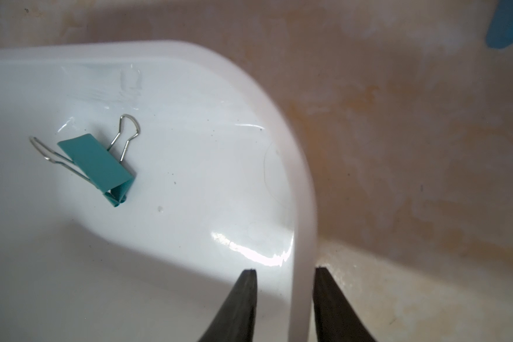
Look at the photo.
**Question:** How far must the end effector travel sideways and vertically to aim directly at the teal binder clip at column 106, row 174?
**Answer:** 13.3 cm to the left and 2.1 cm up in the tool frame.

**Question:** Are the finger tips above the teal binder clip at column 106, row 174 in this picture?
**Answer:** No.

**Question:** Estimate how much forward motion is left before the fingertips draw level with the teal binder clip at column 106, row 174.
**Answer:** About 6.9 cm, forward only.

